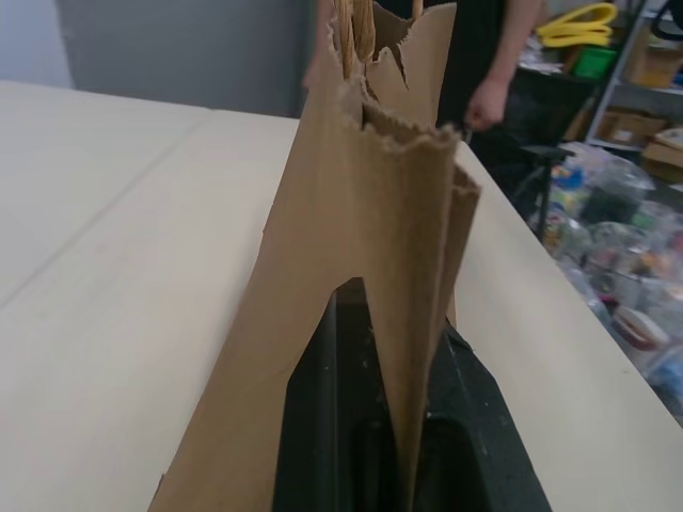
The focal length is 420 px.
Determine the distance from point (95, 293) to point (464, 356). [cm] 28 cm
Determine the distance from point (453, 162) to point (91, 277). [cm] 30 cm
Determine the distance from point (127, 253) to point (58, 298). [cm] 6 cm
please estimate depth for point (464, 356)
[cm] 7 cm
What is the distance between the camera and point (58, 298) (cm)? 27 cm
